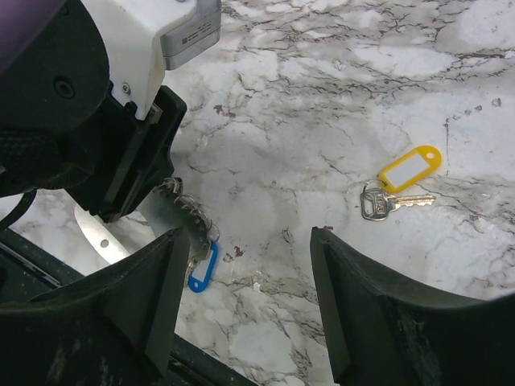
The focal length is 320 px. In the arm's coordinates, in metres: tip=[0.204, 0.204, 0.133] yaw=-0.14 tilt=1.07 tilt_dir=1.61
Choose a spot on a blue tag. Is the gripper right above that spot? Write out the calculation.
Blue tag: pixel (197, 285)
Spot straight below the gripper: (299, 242)
Offset right in the image ≈ -0.095 m
Offset up in the image ≈ -0.037 m
Image right, in the arm's axes = (cos(yaw), sin(yaw)) = (cos(-0.14), sin(-0.14)) = (0.990, -0.140)
Image up, in the arm's axes = (-sin(yaw), cos(yaw)) = (0.140, 0.990)
Move = offset right × image right + offset up × image up = -0.095 × (0.990, -0.140) + (-0.037) × (0.140, 0.990) = (-0.099, -0.023) m
Target = tip + move = (0.204, 0.204) + (-0.099, -0.023) = (0.105, 0.181) m
Length of the move = √((-0.099)² + (-0.023)²) = 0.102 m
Lined up (within 0.02 m)? 0.102 ≥ 0.02, so no
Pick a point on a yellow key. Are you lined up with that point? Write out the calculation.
Yellow key: pixel (422, 160)
Spot straight below the gripper: (299, 242)
Offset right in the image ≈ 0.097 m
Offset up in the image ≈ 0.058 m
Image right, in the arm's axes = (cos(yaw), sin(yaw)) = (cos(-0.14), sin(-0.14)) = (0.990, -0.140)
Image up, in the arm's axes = (-sin(yaw), cos(yaw)) = (0.140, 0.990)
Move = offset right × image right + offset up × image up = 0.097 × (0.990, -0.140) + 0.058 × (0.140, 0.990) = (0.104, 0.044) m
Target = tip + move = (0.204, 0.204) + (0.104, 0.044) = (0.308, 0.248) m
Length of the move = √(0.104² + 0.044²) = 0.113 m
Lined up (within 0.02 m)? 0.113 ≥ 0.02, so no
